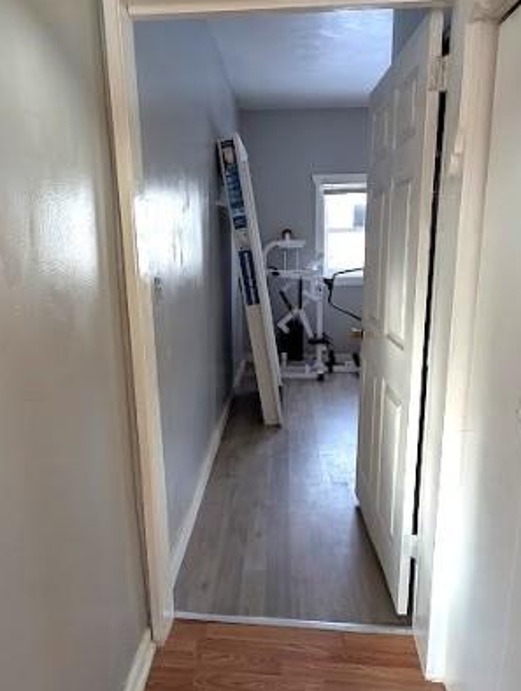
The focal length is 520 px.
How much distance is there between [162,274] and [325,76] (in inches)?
111

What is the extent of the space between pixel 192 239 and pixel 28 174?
1.92m

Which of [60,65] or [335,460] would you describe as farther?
[335,460]

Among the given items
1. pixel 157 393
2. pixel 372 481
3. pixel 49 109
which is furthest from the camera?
pixel 372 481

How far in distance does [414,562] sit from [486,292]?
1.08 metres

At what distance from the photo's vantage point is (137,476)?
5.59 feet

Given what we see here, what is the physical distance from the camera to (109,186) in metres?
1.53

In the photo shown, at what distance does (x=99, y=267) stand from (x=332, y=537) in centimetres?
174

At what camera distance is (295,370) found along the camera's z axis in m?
5.24

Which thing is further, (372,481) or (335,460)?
(335,460)

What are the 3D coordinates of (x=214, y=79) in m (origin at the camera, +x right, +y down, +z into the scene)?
(-0.32, -1.79, 3.61)

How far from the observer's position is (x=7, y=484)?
3.05 feet

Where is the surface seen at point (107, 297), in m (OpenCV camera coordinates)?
(-0.44, -0.13, 1.50)

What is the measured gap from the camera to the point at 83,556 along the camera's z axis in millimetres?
1277

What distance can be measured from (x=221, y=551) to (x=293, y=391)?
241 centimetres

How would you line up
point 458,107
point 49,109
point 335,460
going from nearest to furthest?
point 49,109 < point 458,107 < point 335,460

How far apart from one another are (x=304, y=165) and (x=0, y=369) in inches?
193

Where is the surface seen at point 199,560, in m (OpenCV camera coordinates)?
(-0.28, 0.98, 2.34)

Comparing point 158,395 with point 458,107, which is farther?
point 158,395

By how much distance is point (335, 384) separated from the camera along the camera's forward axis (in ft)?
16.1

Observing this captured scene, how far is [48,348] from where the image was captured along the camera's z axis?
3.67 feet

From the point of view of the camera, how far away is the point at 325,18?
293 centimetres

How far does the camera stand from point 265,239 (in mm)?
5486
